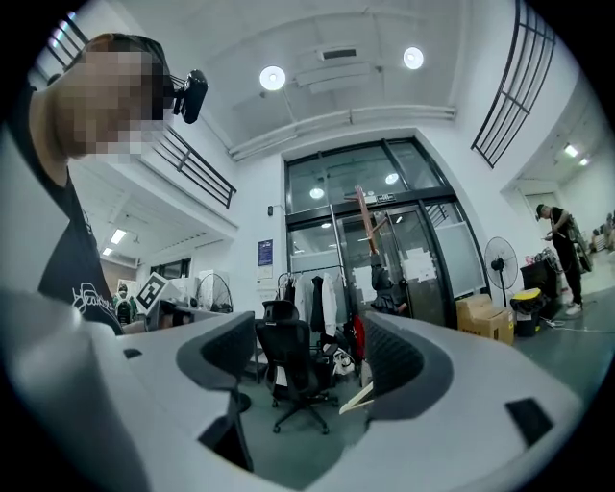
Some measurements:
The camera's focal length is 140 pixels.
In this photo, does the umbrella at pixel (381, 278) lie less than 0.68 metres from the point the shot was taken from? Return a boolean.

True

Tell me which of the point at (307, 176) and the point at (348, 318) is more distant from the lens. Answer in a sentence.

The farther one is the point at (307, 176).

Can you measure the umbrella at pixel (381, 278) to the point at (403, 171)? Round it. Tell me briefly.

Approximately 3.0 metres.

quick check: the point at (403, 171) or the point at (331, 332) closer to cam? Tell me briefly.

The point at (331, 332).

